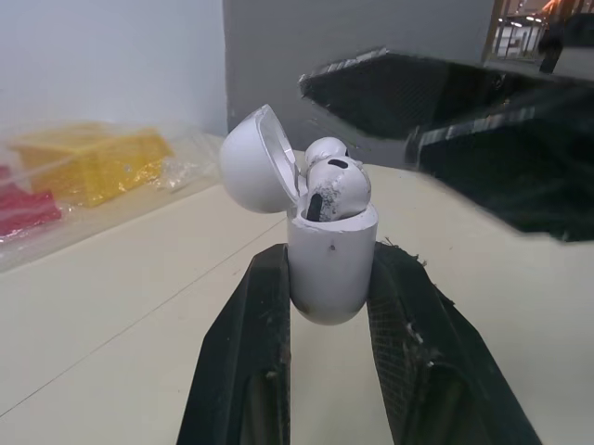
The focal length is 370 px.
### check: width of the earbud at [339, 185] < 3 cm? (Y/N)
Y

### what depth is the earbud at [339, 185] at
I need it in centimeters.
7.5 cm

